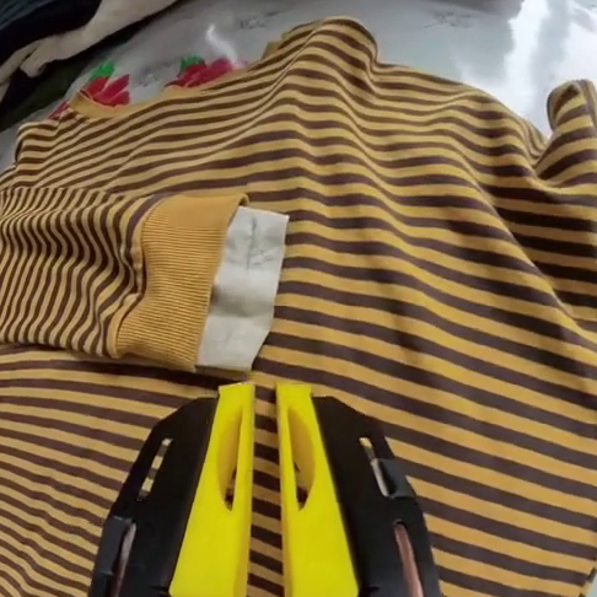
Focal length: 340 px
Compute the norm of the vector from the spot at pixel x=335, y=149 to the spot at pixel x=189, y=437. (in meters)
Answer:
0.178
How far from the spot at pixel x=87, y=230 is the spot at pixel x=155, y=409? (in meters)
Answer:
0.132
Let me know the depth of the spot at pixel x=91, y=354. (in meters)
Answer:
0.196
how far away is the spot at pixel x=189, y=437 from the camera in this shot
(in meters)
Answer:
0.084
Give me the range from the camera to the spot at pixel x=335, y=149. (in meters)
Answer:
0.200
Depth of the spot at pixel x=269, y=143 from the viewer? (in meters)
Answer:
0.212
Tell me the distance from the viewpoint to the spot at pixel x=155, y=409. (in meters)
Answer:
0.174
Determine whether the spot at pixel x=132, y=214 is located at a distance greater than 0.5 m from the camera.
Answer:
no
